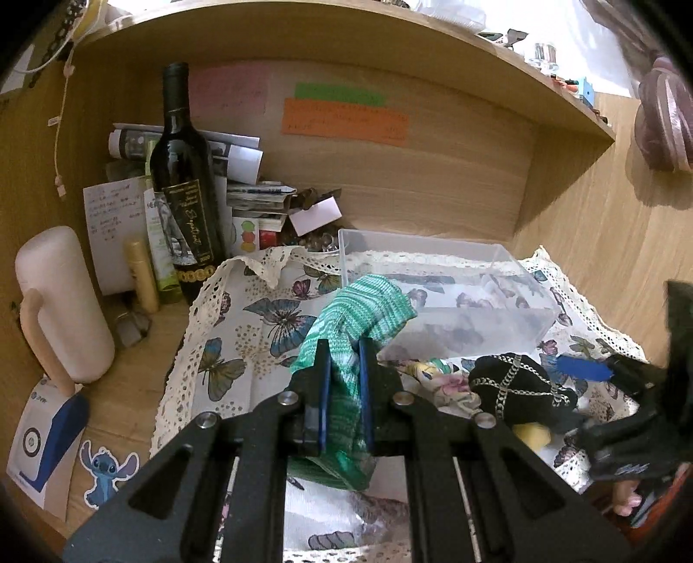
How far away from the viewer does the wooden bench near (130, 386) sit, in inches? 7.2 inches
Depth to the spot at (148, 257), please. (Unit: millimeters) 261 millimeters
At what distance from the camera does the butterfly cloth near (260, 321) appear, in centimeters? 28.2 centimeters
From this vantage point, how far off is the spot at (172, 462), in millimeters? 47 millimeters
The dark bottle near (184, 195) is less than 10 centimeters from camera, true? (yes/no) No
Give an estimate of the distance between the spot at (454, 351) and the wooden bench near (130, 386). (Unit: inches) 13.5 inches
